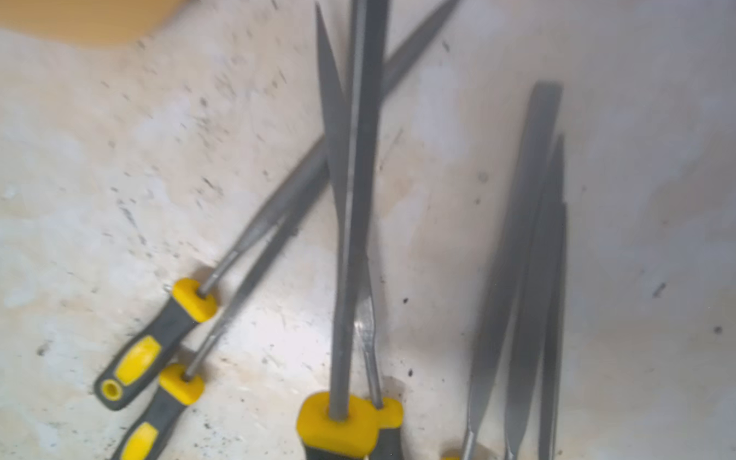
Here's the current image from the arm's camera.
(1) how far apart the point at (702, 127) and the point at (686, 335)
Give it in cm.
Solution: I get 5.5 centimeters.
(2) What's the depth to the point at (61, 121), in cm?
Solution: About 12.1 centimeters.
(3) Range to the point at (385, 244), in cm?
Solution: The depth is 11.9 centimeters.
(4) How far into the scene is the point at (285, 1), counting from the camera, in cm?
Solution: About 10.9 centimeters from the camera.
